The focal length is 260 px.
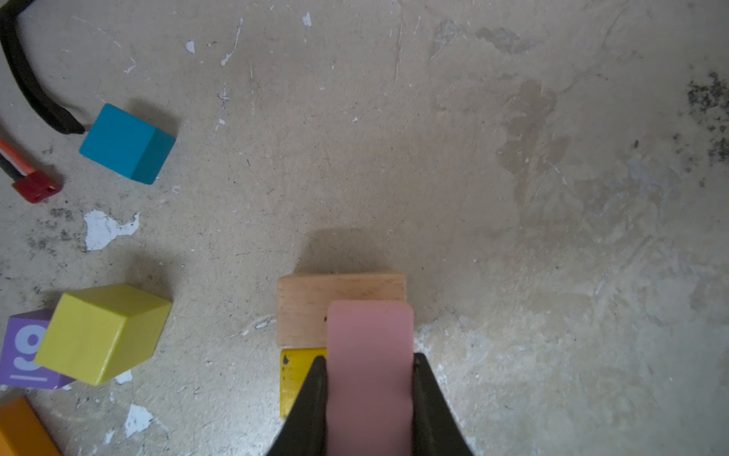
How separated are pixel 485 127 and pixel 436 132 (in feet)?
0.101

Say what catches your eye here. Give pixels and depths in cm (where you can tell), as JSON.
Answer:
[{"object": "tan block", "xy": [306, 306], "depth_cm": 11.6}, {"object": "yellow arch block", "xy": [295, 379]}, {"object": "pink block", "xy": [370, 328], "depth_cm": 8.7}]

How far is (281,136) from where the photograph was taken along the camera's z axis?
15.2 cm

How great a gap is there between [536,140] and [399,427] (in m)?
0.165

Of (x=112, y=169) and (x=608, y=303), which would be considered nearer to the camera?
(x=112, y=169)

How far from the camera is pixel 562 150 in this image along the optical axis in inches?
6.27

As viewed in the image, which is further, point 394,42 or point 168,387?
point 394,42

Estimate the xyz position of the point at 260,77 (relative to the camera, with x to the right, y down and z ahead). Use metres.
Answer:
(-0.062, -0.084, 0.154)

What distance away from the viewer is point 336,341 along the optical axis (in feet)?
0.282

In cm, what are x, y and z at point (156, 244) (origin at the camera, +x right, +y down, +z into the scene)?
(-11.6, 1.0, 14.4)

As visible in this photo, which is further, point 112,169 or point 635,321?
point 635,321

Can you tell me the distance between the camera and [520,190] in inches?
6.13

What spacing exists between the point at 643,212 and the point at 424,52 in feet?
0.540

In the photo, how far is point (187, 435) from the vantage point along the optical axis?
136mm

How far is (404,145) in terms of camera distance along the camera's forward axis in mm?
155

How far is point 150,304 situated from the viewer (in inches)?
5.10

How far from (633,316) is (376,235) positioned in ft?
0.527

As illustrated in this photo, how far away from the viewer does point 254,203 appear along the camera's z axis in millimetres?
148
